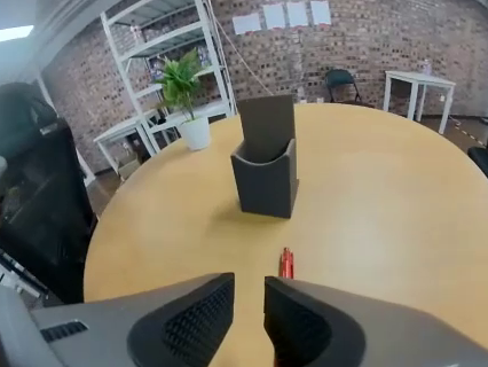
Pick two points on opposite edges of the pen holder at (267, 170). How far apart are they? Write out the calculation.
True span: about 17.3 cm
Edges: (262, 97), (265, 215)
Span in the image = sqrt((265 - 262)^2 + (215 - 97)^2) = 118 px
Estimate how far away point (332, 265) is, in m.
0.183
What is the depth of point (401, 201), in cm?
22.4
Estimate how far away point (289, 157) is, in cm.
20.9
